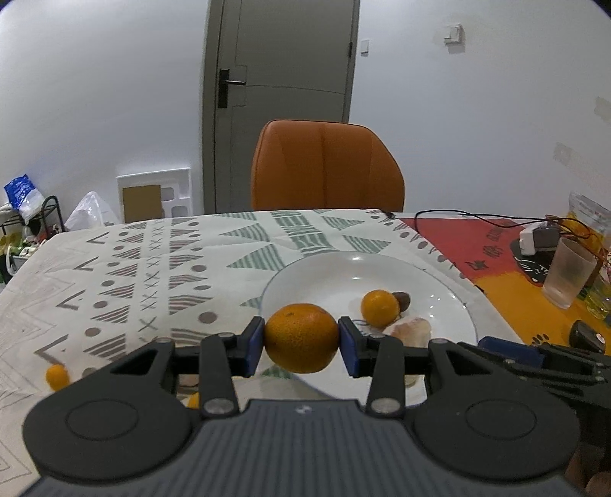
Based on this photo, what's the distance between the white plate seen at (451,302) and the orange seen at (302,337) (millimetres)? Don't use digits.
Two hundred eighteen millimetres
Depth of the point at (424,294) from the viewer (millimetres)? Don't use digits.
Two hundred ninety-eight millimetres
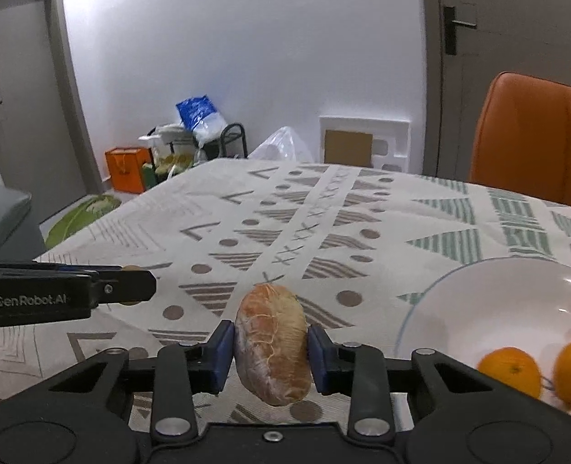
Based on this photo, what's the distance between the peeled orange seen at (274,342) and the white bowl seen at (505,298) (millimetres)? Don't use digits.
One hundred seventy-five millimetres
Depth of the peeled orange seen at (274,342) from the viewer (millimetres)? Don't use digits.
One hundred sixteen millimetres
